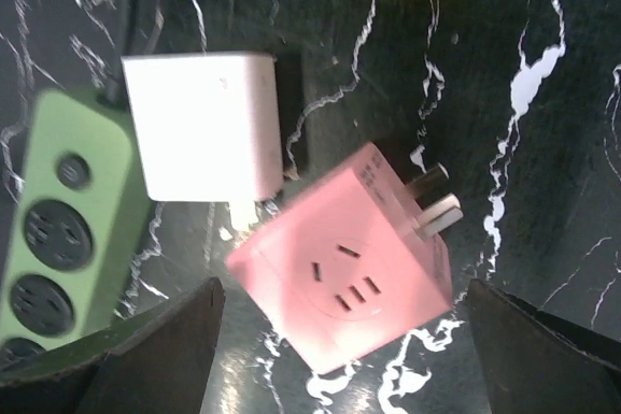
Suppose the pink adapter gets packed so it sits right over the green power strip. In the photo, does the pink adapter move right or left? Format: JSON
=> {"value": "left"}
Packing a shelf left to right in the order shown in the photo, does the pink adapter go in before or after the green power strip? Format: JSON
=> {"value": "after"}
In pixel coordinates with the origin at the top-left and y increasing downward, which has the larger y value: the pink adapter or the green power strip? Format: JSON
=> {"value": "the pink adapter"}
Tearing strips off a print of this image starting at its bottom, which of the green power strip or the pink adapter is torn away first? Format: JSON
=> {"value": "the pink adapter"}
